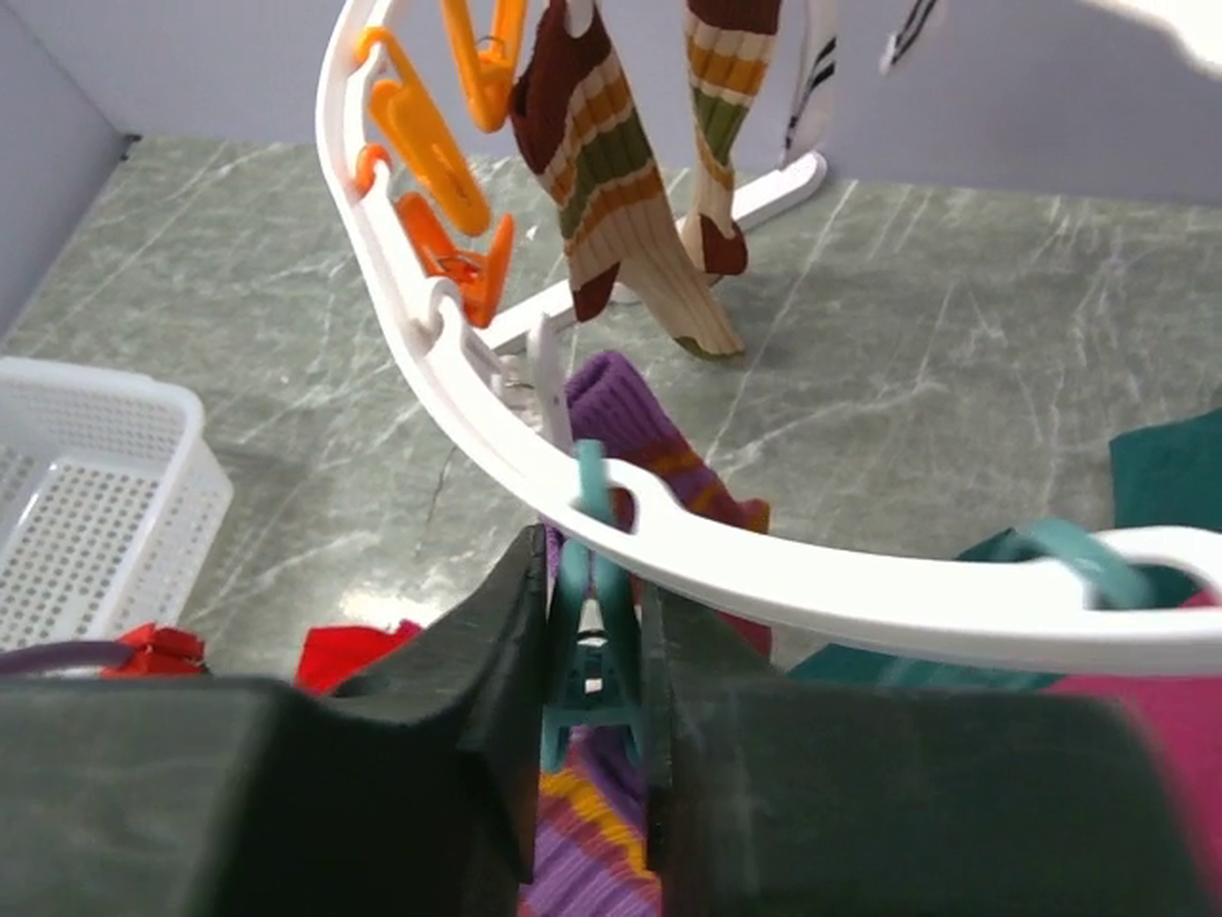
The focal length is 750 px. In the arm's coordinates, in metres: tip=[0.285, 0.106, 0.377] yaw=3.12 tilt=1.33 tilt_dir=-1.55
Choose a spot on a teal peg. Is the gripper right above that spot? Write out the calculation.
Teal peg: pixel (594, 669)
Spot straight below the gripper: (598, 547)
Gap right in the picture: about 0.003 m
Gap up in the picture: about -0.026 m
Picture right, in the arm's axes = (cos(yaw), sin(yaw)) = (cos(3.12), sin(3.12)) = (-1.000, 0.022)
Picture up, in the arm's axes = (-sin(yaw), cos(yaw)) = (-0.022, -1.000)
Move = gap right * picture right + gap up * picture up = 0.003 * (-1.000, 0.022) + (-0.026) * (-0.022, -1.000) = (-0.002, 0.026) m
Goal = tip + move = (0.285, 0.106) + (-0.002, 0.026) = (0.283, 0.132) m
Distance to move = sqrt((-0.002)^2 + 0.026^2) = 0.026 m
Lined up (within 0.02 m)? 0.026 >= 0.02, so no
